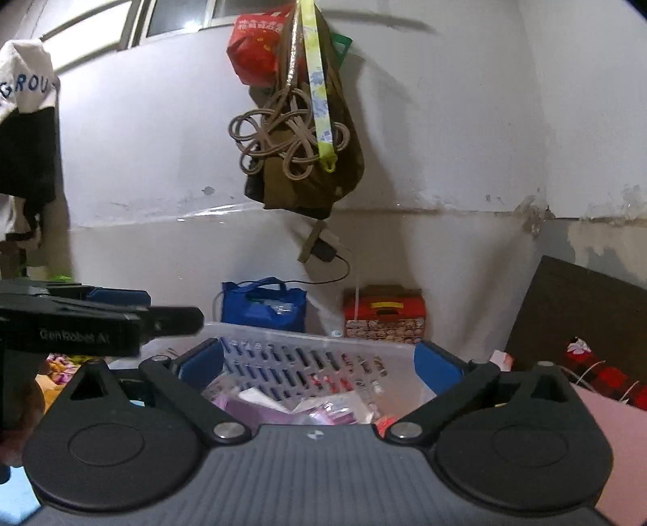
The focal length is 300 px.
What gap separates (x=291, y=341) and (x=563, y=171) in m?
1.099

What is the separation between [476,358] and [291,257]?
789mm

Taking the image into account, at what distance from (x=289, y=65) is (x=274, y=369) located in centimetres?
65.9

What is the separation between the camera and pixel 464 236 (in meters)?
0.912

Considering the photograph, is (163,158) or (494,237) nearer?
(163,158)

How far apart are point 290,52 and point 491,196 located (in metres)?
0.772

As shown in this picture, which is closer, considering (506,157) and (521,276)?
(506,157)

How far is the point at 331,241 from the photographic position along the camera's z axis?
87.2cm

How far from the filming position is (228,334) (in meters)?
0.330

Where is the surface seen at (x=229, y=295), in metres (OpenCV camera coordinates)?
(-0.260, 0.069, 0.841)

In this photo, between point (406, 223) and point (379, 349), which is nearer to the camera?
point (379, 349)

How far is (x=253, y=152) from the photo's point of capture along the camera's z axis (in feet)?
2.132

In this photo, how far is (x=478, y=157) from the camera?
2.825 ft

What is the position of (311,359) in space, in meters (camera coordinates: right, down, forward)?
(-0.008, 0.090, 0.301)

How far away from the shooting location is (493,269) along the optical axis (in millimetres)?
936

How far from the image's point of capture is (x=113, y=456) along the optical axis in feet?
0.128

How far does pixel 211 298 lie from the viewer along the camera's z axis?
0.925 metres
